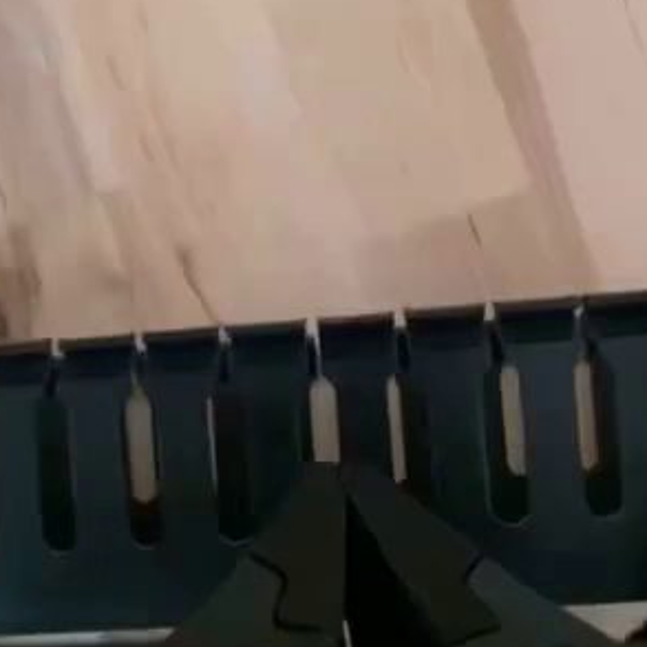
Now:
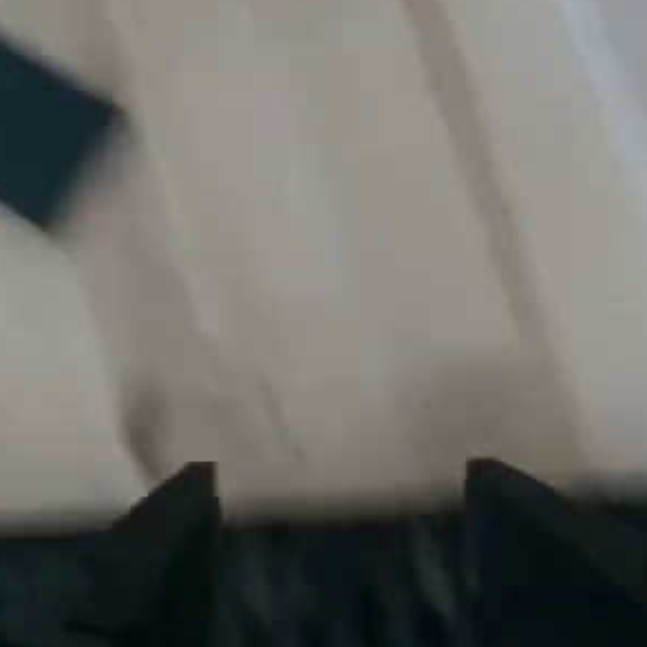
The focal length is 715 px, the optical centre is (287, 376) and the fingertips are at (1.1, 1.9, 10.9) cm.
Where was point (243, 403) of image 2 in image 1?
[153, 272]
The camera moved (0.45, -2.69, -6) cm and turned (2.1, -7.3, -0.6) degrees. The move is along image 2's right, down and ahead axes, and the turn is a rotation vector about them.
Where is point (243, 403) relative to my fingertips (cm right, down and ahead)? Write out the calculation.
In image 1: (153, 272)
Lens distortion: small
Corrected for the turn = (153, 272) rotated by (-2.1, 7.3, 0.6) degrees = (247, 299)
Parallax in y = 299 − 403 = -104 px
Pixels from centre = 299 − 376 = -77 px
Depth = (focal length × move down − pixels from centre × move ahead) / parallax = (715 × (-2.69) − (-77) × (-6)) / (-104) = (-1923.35 − 462) / (-104) = -2385.35 / (-104) = 22.9 cm
Right of the camera = (x − centre x) × depth / focal length = (243 − 287) × 22.9 / 715 = -1.4 cm
Down from the camera = (y − centre y) × depth / focal length = (403 − 376) × 22.9 / 715 = 0.9 cm
From the fingertips = (right, down, depth) − fingertips = (-1.4, 0.9, 22.9) − (1.1, 1.9, 10.9) = (-2.5, -1.0, 12.0) cm
Between the fingers? no
